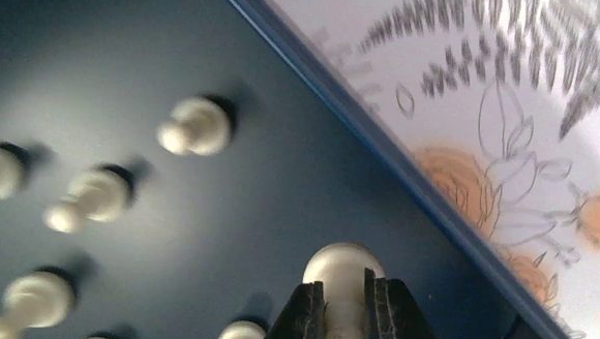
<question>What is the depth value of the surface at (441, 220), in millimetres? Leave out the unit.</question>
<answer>135</answer>
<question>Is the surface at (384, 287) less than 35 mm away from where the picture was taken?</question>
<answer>nope</answer>
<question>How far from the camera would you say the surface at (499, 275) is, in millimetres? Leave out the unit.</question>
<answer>136</answer>
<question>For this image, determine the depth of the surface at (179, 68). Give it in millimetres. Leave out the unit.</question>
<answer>131</answer>
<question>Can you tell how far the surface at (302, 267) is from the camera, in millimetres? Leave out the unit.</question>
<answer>145</answer>
